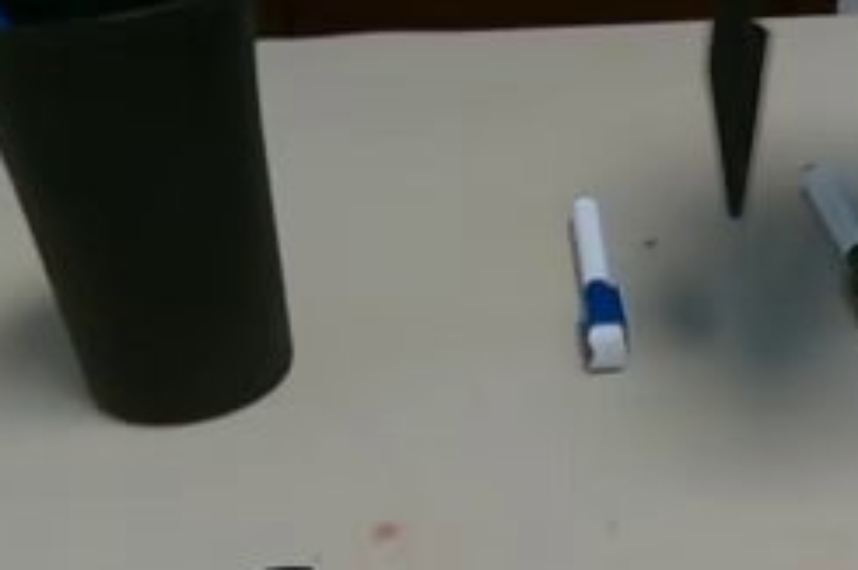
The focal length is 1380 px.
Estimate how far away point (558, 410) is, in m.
0.38
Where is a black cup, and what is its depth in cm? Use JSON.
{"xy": [103, 54], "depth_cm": 31.5}
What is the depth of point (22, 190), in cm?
34.8
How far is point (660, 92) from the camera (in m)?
0.58
